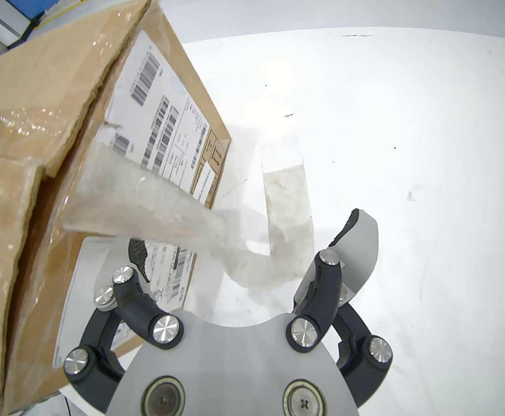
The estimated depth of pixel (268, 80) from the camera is 10.1 in.
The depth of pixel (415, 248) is 6.6 in.
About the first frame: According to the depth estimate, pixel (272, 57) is 10.4 in from the camera.
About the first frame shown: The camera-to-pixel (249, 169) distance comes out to 9.2 in.
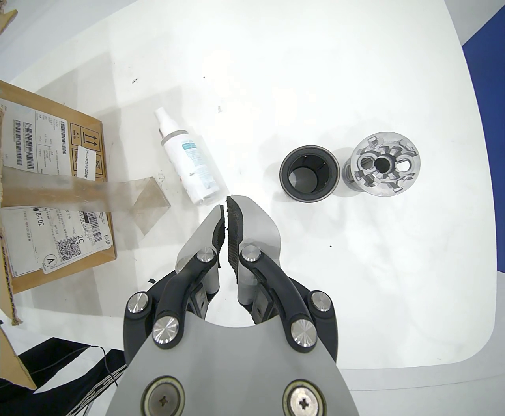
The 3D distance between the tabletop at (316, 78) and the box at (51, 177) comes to 13.9 in.
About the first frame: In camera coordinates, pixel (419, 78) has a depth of 8.0 in.
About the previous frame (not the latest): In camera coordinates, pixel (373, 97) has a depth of 8.3 in.
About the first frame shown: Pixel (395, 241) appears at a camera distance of 6.9 in.
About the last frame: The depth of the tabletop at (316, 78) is 8.9 in.
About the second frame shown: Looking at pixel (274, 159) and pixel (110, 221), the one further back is pixel (110, 221).
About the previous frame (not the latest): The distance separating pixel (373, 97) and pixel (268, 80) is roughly 5.3 in.
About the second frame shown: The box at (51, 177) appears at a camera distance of 8.8 in.
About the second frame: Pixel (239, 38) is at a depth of 9.8 in.
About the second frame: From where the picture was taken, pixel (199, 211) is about 10.6 in away.
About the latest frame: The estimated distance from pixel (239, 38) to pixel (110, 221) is 13.3 in.
